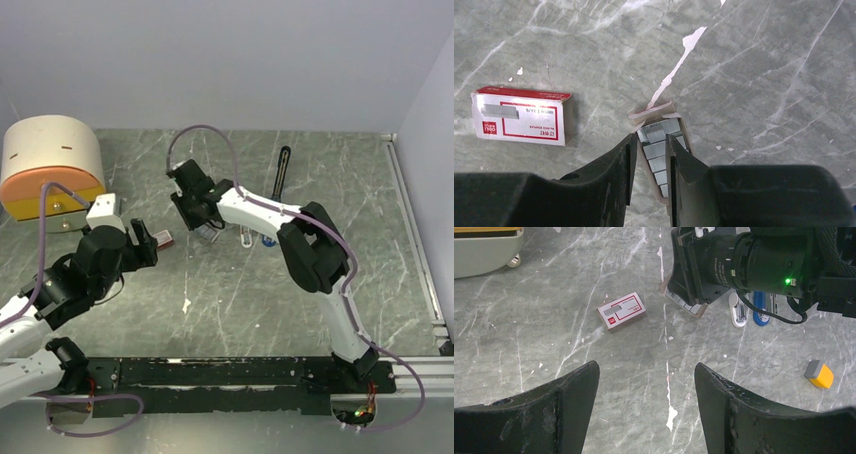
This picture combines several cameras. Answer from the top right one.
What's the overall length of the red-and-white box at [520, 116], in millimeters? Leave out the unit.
69

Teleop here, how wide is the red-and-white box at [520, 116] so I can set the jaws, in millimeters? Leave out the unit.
40

